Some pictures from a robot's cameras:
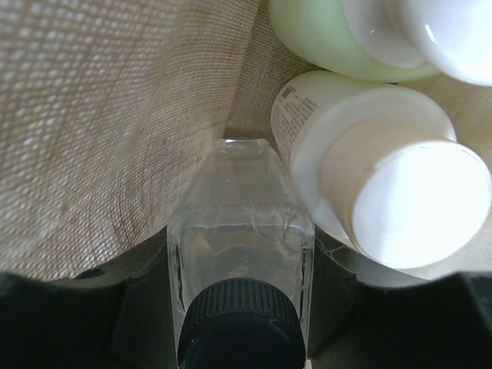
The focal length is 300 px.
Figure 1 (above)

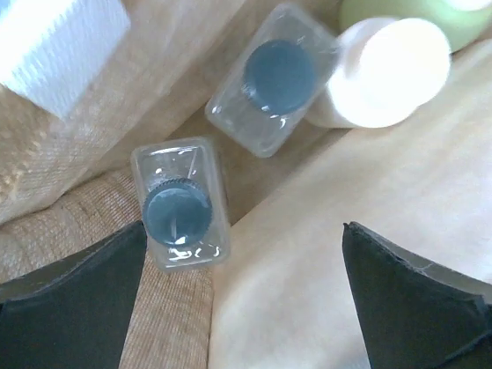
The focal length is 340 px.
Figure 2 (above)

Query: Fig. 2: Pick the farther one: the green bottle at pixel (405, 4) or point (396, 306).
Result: The green bottle at pixel (405, 4)
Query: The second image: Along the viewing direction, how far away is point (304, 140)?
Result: Around 345mm
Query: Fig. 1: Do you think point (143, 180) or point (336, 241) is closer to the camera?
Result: Point (336, 241)
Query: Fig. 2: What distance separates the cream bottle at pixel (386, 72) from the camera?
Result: Around 189mm
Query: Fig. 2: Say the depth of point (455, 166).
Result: Around 193mm
